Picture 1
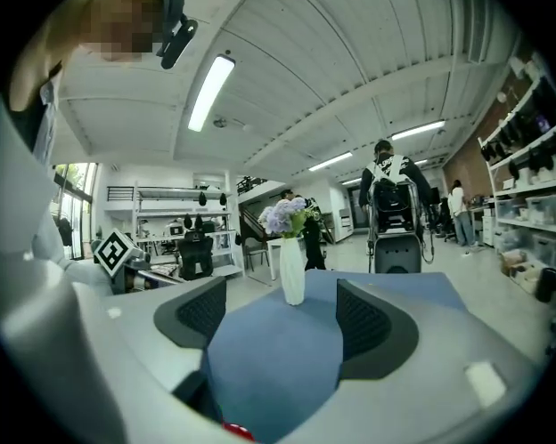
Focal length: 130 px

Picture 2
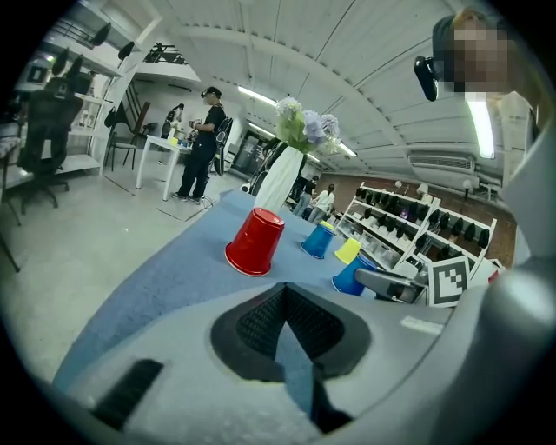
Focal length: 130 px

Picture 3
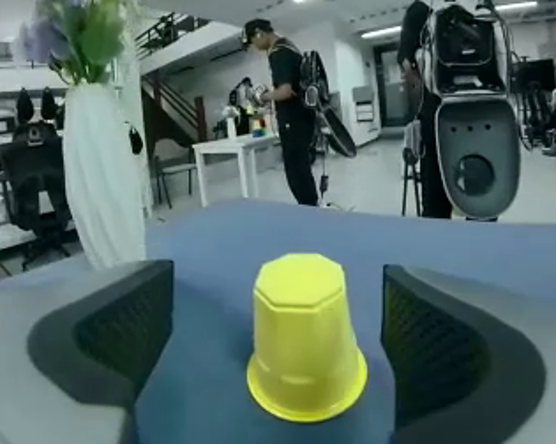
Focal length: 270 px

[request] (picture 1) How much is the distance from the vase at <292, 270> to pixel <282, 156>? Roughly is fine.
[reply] 3.7 m.
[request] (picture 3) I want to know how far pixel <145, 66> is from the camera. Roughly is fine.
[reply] 4.8 m.
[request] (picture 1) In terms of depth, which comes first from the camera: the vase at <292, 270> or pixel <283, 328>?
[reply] Pixel <283, 328>.
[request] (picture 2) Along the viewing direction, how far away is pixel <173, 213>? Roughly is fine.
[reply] 1.4 m.
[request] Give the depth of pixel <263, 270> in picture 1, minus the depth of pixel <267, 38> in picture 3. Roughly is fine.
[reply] 1.5 m.
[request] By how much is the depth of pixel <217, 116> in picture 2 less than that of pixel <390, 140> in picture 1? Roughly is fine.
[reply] 1.2 m.
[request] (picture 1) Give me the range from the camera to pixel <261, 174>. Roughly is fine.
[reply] 4.2 m.
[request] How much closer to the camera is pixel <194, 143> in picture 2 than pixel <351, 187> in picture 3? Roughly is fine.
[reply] 1.6 m.
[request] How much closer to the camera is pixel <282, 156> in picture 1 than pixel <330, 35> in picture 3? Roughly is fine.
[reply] 0.6 m.
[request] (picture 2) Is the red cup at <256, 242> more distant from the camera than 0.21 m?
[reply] No.
